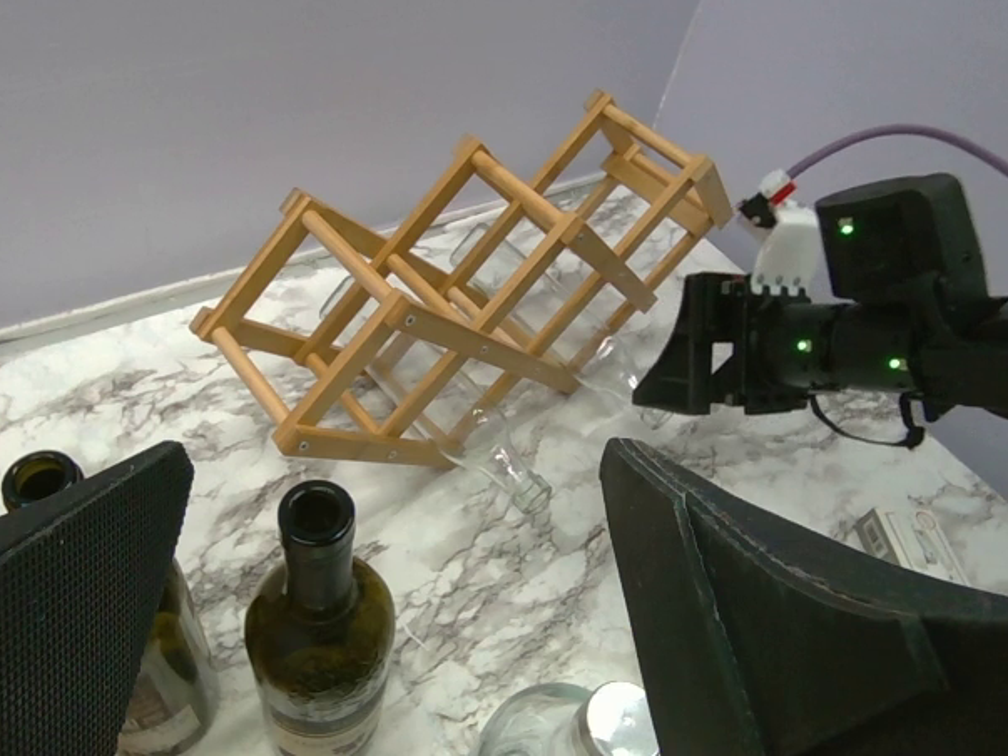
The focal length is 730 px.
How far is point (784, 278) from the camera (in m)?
0.506
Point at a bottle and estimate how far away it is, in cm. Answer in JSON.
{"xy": [321, 606], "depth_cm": 31.2}
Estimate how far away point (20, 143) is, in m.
0.578
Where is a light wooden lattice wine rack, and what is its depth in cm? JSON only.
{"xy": [415, 305], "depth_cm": 43.3}
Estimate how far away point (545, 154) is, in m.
0.916
